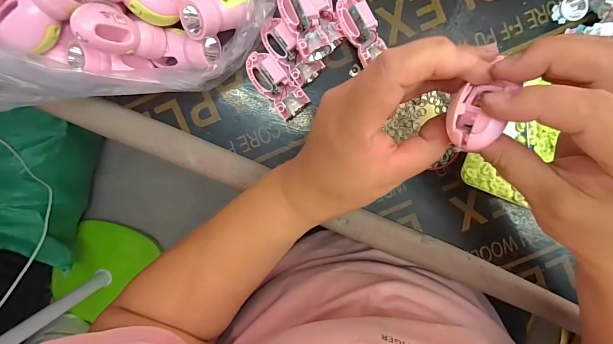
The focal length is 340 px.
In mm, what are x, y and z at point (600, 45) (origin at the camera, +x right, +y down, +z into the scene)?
(138, -59, 160)

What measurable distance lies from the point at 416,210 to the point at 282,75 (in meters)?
0.187

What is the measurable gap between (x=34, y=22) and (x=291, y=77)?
19.9 centimetres

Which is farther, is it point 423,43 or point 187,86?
point 187,86

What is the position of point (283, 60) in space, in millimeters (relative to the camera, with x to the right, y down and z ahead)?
(-22, -104, 318)

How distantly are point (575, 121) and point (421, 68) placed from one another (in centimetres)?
7.4

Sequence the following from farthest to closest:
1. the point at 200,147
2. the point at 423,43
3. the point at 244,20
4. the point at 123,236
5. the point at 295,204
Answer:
the point at 123,236
the point at 200,147
the point at 244,20
the point at 295,204
the point at 423,43

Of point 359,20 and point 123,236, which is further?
point 123,236

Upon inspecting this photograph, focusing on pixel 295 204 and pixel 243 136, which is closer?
pixel 295 204

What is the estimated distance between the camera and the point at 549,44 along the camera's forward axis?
0.550ft

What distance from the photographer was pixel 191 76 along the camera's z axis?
0.951ft

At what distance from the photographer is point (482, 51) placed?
20.9 cm

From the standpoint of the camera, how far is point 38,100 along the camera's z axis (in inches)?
11.13

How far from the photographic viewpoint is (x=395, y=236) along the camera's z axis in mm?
335

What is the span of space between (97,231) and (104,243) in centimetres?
4.7

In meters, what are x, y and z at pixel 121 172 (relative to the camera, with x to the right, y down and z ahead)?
(-0.578, 0.001, 1.062)

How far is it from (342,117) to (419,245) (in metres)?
0.198

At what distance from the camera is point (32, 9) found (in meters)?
0.246

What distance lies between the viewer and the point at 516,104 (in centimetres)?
16.9

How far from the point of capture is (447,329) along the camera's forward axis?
0.282 metres

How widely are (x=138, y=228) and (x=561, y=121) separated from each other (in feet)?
4.035

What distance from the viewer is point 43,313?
0.806 m

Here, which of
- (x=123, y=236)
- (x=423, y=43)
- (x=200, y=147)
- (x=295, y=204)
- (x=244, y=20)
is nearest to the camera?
(x=423, y=43)
